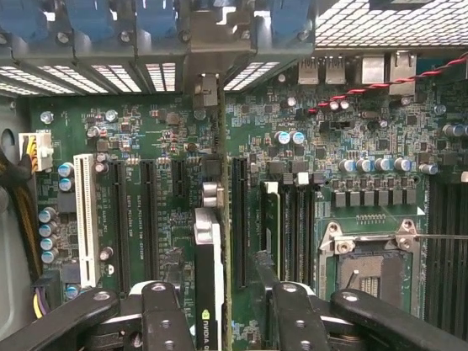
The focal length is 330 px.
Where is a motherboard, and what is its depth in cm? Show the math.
Location: (325, 181)
Opposite edges: (41, 229), (428, 198)
Size in the image = sqrt((428 - 41)**2 + (229 - 198)**2) = 388 px
Real size ~ 27.2 cm
Depth = focal length * real size / size in the image = 330 * 27.2 / 388 = 23.1 cm
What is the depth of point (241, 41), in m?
0.110
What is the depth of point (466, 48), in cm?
19.6
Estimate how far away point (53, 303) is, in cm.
20.9
